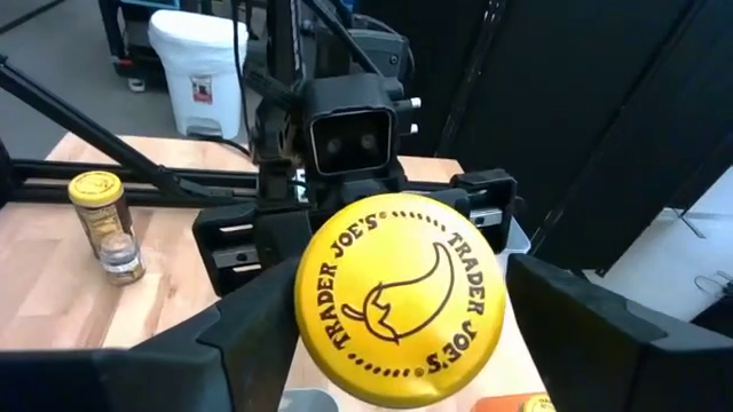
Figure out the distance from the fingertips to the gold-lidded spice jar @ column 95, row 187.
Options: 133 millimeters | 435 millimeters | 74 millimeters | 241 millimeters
435 millimeters

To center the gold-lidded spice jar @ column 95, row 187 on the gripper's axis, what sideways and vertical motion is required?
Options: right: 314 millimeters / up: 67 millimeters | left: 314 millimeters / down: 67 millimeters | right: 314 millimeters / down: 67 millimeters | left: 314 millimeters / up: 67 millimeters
left: 314 millimeters / down: 67 millimeters

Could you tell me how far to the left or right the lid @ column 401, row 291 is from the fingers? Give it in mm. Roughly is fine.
Left: 3 millimeters.

